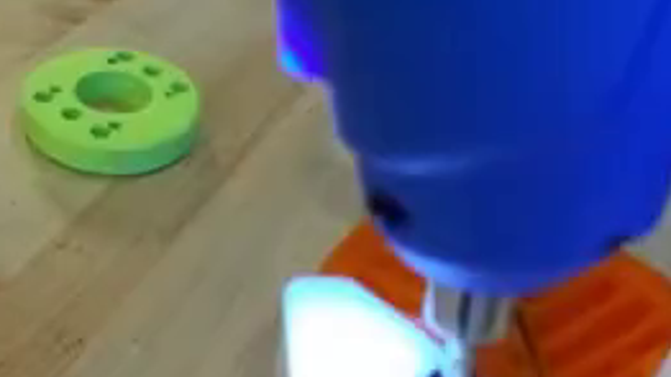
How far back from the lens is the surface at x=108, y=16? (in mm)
551 millimeters.
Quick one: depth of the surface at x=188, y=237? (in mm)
414 millimeters.
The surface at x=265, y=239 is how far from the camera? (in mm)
423 millimeters.
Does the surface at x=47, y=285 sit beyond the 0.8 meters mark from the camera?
Nope.
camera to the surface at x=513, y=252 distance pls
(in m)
0.130 meters.
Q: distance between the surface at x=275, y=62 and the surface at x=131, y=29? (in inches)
3.5 inches.
